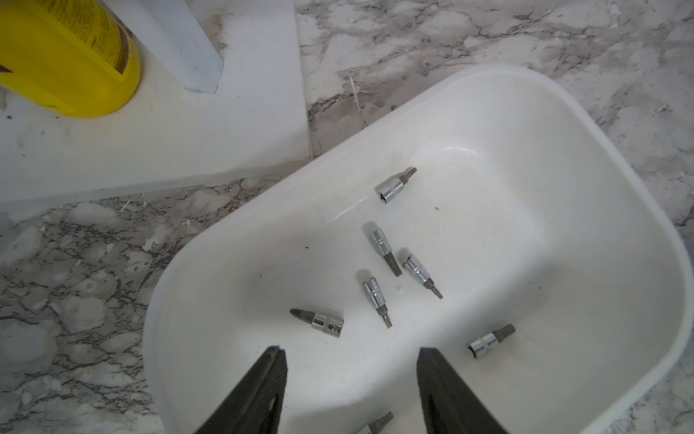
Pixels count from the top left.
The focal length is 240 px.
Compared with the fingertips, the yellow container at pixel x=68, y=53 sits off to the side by 156 mm left.
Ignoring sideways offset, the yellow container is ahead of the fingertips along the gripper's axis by 97 mm.
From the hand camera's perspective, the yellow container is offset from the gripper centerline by 105 mm up.
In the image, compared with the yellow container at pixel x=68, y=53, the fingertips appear lower.
